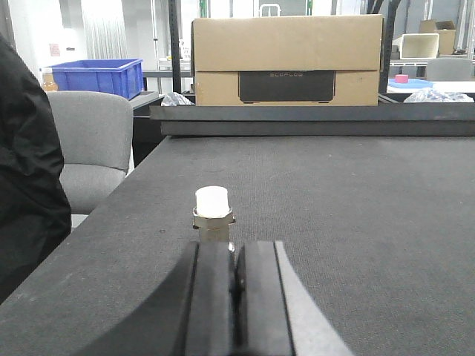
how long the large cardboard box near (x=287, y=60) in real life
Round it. 46cm.
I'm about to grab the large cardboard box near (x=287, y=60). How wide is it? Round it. 22cm.
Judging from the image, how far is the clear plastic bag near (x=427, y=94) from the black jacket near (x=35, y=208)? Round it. 174cm.
